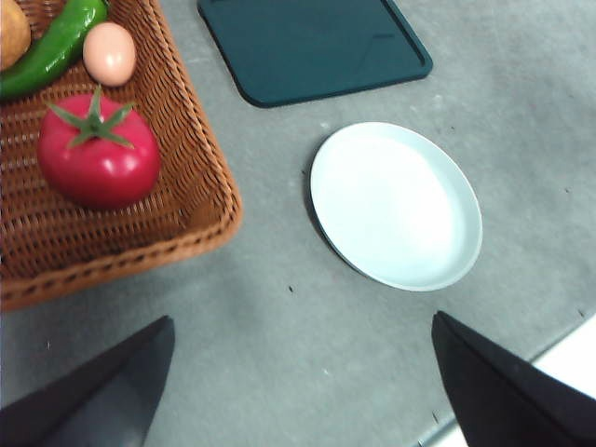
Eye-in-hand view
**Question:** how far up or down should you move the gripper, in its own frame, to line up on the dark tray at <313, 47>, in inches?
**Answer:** It's 3.6 in up.

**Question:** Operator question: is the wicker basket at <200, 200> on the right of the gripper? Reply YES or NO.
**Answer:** NO

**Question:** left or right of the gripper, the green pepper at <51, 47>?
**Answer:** The green pepper at <51, 47>? left.

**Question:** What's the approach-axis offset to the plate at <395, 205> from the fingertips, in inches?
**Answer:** 12.2 in more.

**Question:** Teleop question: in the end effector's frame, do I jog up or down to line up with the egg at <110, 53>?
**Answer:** For pointing at the egg at <110, 53>, the required vertical shift in the gripper's own frame is up.

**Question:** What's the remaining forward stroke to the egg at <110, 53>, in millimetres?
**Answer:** Around 279 mm forward.

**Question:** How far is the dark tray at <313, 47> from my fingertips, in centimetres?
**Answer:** About 44.8 cm from the dark tray at <313, 47>.

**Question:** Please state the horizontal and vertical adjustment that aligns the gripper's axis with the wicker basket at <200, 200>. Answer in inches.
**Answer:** Shift 3.3 in left and 1.2 in down.

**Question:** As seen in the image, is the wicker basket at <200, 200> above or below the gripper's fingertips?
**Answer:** The wicker basket at <200, 200> appears above the gripper's fingertips in the image.

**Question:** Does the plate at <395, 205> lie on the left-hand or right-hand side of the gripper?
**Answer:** The answer is right.

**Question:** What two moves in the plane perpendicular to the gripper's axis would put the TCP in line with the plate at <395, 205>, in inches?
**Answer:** The gripper should go 3.6 in right and 2.5 in down.

